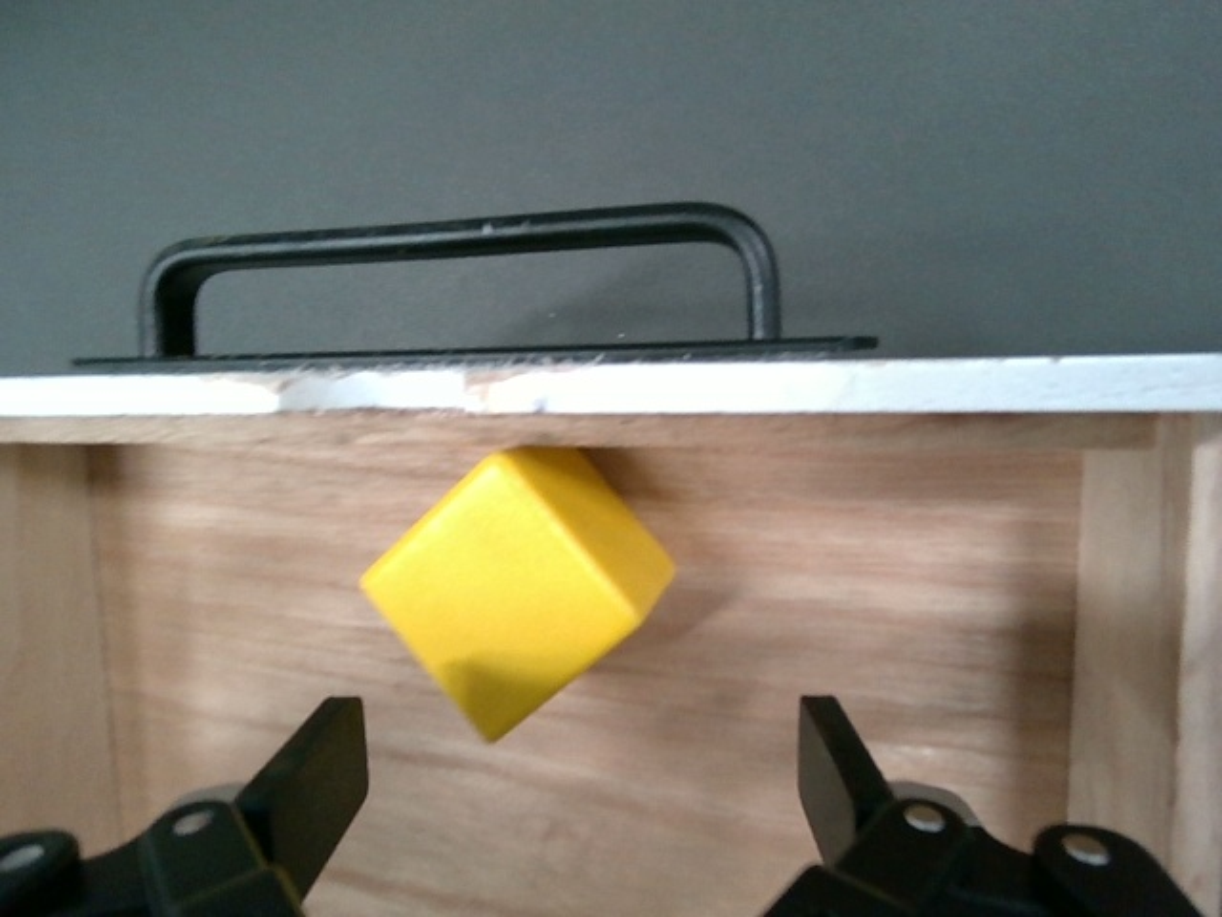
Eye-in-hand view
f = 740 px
Say the black handle is blown leftward. Does it drift toward the middle or the edge of the image?
(1) the middle
(2) the edge
(2) the edge
Were the photo reflected across its vertical midline, where would the black handle end up, right or left?
(1) right
(2) left
(1) right
When a scanner sweeps this picture from top to bottom, does it reach the black handle later than the block near [527, 572]?
(1) no
(2) yes
(1) no
